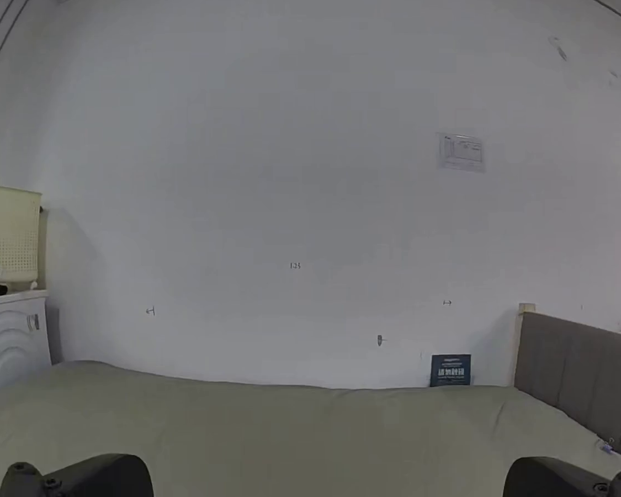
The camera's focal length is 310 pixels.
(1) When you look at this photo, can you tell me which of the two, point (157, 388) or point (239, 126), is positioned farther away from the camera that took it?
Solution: point (239, 126)
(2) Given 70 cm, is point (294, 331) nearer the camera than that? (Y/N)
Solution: N
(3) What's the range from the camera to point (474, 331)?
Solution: approximately 112.8 cm
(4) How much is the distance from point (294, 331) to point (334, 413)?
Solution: approximately 39.7 cm
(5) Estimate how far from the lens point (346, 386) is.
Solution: approximately 113.8 cm
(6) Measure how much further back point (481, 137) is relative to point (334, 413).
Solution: approximately 35.1 cm
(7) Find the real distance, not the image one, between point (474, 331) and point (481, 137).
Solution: approximately 83.2 cm
